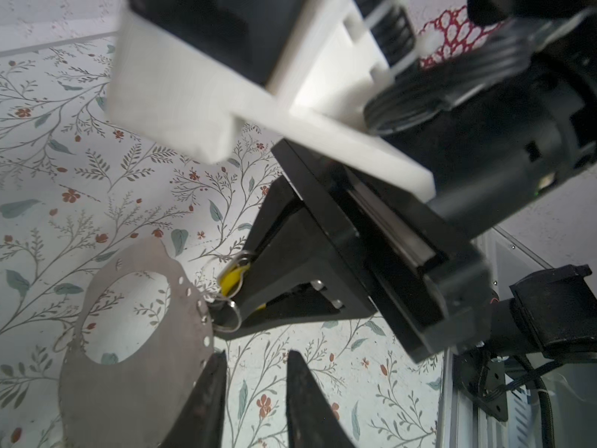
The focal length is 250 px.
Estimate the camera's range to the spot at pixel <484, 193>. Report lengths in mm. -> 94 mm
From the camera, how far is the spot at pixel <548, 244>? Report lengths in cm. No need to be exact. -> 64 cm
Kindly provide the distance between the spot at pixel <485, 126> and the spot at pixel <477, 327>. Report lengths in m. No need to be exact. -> 0.06 m
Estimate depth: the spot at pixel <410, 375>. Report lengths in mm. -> 338 mm
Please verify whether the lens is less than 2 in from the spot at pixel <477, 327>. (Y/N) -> N
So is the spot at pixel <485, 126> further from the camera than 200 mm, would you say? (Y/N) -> N
